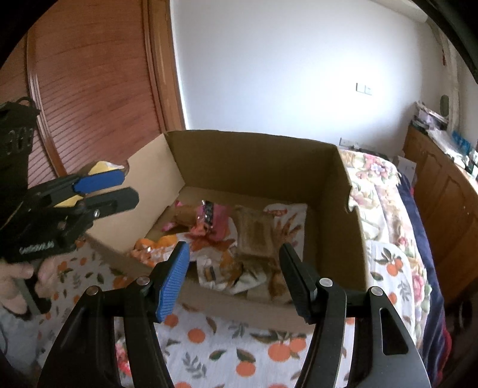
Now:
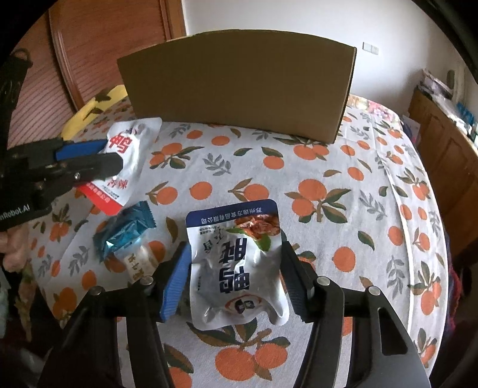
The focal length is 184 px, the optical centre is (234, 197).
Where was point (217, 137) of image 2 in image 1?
[193, 331]
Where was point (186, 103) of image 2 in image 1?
hidden
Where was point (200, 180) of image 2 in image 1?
[182, 380]
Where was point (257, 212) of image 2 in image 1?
out of view
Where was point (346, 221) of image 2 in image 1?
out of view
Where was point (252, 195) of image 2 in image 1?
out of view
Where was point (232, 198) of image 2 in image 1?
out of view
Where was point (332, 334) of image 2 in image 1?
on the gripper
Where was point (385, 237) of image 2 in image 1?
out of view
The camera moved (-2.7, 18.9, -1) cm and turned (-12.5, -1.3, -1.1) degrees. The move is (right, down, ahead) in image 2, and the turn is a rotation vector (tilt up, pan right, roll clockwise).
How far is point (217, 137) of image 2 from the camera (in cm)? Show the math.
Match in image 1: (193, 331)
Lens distortion: too large to triangulate
Depth by eye ≈ 21.3 cm
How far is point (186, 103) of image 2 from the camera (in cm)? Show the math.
Match in image 1: hidden, so can't triangulate
Depth by eye ≈ 21.5 cm
